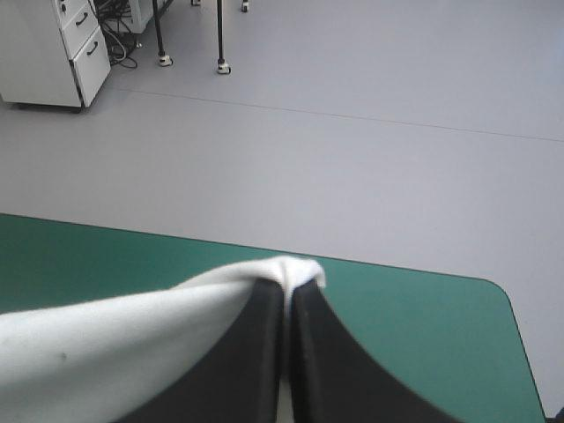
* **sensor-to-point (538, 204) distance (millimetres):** 1263
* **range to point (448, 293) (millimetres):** 615
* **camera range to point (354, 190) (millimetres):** 1289
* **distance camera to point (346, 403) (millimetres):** 64
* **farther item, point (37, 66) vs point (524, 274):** point (37, 66)
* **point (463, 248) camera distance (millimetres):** 1131
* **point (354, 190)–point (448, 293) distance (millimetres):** 689
